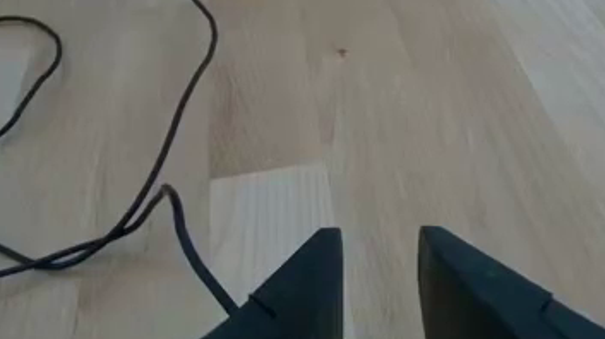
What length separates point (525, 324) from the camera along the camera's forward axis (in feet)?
0.213

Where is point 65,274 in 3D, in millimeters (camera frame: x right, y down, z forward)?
(-79, 35, 190)

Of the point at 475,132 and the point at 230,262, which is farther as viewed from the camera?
the point at 475,132

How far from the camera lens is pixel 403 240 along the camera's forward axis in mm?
183

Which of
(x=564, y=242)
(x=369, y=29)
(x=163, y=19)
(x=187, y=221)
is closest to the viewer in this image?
(x=564, y=242)

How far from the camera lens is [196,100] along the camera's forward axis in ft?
0.771

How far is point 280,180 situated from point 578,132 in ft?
0.367

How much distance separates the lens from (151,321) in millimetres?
176

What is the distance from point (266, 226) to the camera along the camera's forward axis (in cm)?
19.2

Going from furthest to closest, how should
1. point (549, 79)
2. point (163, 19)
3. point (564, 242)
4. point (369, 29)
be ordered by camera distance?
point (163, 19) > point (369, 29) > point (549, 79) > point (564, 242)

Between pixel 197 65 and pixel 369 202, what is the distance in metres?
0.106

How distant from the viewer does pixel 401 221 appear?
187 millimetres

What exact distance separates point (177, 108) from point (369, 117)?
0.080m

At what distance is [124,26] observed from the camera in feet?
0.895

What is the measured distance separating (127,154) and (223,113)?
0.134ft

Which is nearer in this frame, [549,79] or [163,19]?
[549,79]

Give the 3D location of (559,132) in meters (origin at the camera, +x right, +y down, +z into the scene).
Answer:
(0.096, -0.014, 0.202)

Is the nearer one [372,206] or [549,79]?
[372,206]

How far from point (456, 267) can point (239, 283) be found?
0.109 meters

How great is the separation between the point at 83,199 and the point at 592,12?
0.229m

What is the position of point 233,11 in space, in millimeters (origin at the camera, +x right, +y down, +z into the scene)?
(-33, -78, 271)

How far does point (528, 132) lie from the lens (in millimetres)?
204

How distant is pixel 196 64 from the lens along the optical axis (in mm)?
249
